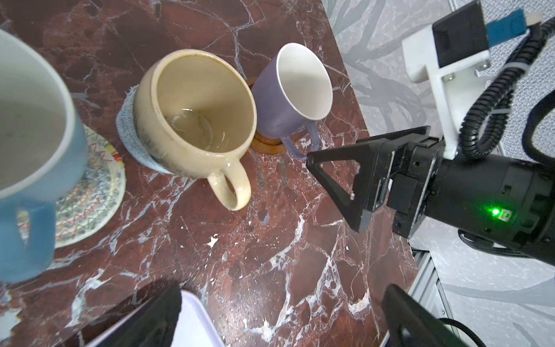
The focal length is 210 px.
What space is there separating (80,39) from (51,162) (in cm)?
18.0

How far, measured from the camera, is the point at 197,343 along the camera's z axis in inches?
8.51

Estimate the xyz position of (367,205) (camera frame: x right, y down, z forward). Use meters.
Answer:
(0.066, 0.022, 0.152)

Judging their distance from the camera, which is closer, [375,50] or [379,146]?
[379,146]

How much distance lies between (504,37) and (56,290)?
367mm

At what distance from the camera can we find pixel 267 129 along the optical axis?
11.01 inches

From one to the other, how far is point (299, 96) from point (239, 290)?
250 mm

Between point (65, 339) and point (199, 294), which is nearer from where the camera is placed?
point (65, 339)

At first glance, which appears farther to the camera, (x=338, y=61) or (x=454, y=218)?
(x=338, y=61)

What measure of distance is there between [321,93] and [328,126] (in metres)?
0.133

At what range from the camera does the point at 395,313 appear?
3.26 inches

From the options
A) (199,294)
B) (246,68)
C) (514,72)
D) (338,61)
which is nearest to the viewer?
(514,72)

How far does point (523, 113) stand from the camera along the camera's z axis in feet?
1.094

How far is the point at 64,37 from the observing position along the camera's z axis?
0.676 feet

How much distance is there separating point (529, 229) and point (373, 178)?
0.304 feet

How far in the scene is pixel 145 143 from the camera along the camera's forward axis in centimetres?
17.1

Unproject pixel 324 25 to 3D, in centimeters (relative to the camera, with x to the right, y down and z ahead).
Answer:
(10.2, -29.8, 45.7)

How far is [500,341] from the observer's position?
47.8 cm

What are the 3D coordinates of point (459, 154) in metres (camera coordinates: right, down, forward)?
(0.132, -0.013, 0.149)

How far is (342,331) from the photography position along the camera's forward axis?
0.332 m

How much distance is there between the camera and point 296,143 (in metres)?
0.350

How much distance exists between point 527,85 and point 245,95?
0.452m

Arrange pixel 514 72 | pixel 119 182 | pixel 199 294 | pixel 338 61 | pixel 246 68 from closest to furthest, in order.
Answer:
pixel 514 72, pixel 119 182, pixel 199 294, pixel 246 68, pixel 338 61
